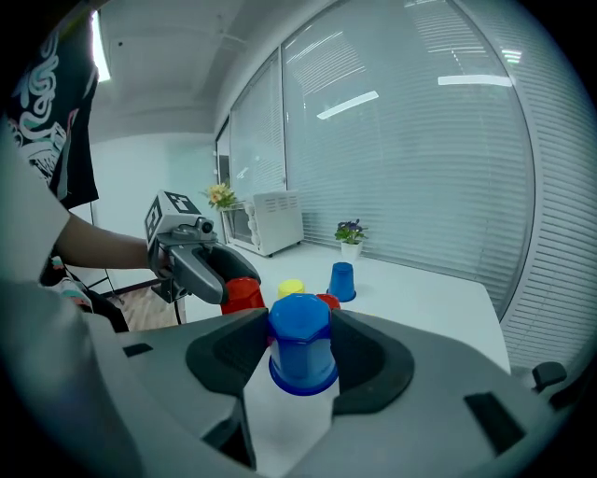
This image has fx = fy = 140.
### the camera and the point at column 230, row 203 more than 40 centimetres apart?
Yes.

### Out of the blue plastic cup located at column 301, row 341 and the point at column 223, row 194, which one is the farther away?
point at column 223, row 194

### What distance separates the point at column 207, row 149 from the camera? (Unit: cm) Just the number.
197

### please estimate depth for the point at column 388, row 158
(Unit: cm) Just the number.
42

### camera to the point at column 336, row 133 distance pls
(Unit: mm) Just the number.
538

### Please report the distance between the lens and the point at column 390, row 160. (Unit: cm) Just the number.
42

